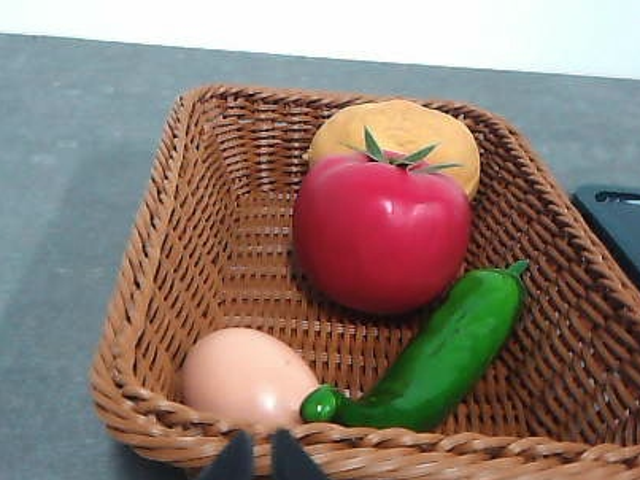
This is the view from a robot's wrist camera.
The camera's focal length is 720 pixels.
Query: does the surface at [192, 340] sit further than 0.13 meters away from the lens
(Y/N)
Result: Y
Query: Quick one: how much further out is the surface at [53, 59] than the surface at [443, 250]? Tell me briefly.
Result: Depth difference is 0.319 meters.
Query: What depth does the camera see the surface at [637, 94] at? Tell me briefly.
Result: 0.734 meters from the camera.
